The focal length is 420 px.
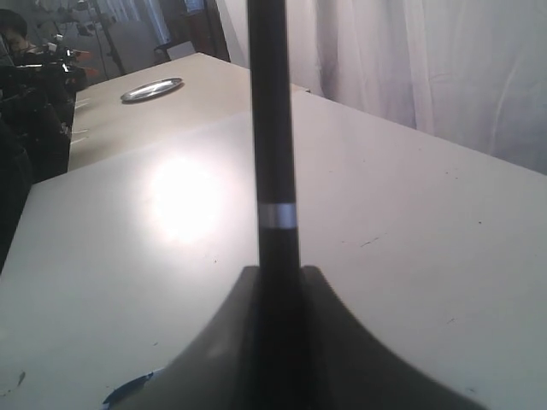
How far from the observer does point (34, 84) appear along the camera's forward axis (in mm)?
1269

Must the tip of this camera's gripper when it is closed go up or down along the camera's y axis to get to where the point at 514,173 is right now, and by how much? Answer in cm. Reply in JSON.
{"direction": "up", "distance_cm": 5.2}

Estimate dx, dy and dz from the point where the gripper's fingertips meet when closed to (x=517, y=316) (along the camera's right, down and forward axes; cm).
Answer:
(22.0, 8.4, 26.4)

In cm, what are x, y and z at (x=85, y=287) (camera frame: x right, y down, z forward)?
(-26.0, 13.9, 58.7)

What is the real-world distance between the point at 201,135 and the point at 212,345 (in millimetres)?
1010

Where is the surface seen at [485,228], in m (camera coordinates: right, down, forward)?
(0.250, 0.049, 0.499)

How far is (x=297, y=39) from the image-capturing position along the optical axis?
1.380m

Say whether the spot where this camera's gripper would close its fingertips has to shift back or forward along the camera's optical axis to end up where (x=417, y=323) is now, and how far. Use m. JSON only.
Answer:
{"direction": "forward", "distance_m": 0.283}

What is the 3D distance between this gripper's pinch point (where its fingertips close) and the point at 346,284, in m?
0.366

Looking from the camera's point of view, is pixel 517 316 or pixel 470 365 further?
pixel 517 316

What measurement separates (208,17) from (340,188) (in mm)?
1971

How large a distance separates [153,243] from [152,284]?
10.3 cm

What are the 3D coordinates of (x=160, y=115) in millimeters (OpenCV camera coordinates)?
(-357, -225, 1337)

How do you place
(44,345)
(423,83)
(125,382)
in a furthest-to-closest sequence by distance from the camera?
(423,83) > (44,345) > (125,382)

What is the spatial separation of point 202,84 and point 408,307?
4.348 feet

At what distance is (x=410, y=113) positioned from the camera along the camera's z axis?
951 millimetres

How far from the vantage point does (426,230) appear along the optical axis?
0.521m

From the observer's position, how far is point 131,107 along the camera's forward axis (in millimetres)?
1535

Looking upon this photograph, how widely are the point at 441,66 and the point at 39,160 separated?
1097 mm

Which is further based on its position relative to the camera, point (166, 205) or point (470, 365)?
point (166, 205)

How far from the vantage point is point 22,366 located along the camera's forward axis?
0.480m

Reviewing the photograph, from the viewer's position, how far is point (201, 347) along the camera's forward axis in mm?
81

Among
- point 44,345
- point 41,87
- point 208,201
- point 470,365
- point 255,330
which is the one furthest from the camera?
point 41,87

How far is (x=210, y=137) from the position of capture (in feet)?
3.390

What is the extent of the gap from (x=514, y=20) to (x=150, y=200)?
0.667 m

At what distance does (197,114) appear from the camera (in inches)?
48.94

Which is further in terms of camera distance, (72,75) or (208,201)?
(72,75)
